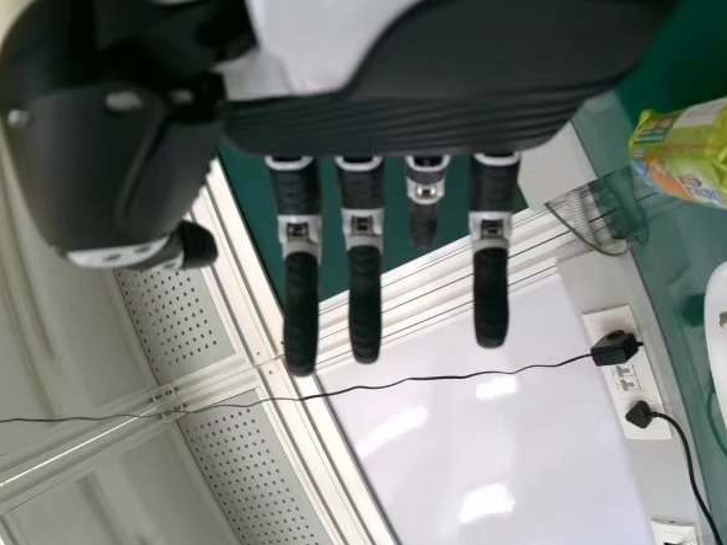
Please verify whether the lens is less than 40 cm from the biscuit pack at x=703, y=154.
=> Yes.
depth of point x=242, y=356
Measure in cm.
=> 86.6
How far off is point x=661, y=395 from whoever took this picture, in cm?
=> 56.2
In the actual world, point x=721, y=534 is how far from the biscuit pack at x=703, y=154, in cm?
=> 67.7
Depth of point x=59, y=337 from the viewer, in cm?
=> 77.9
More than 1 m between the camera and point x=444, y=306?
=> No.
